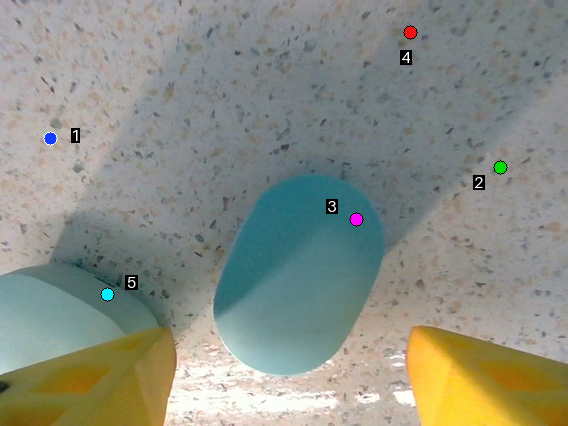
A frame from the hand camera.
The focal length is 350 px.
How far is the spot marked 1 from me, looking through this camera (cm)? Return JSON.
{"value_cm": 12.3}
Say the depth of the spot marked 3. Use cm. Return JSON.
{"value_cm": 9.5}
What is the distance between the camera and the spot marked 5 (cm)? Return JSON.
{"value_cm": 11.4}
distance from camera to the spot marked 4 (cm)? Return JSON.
{"value_cm": 11.1}
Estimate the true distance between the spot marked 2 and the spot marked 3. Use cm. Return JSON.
{"value_cm": 5.6}
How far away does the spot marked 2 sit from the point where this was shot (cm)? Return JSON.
{"value_cm": 11.2}
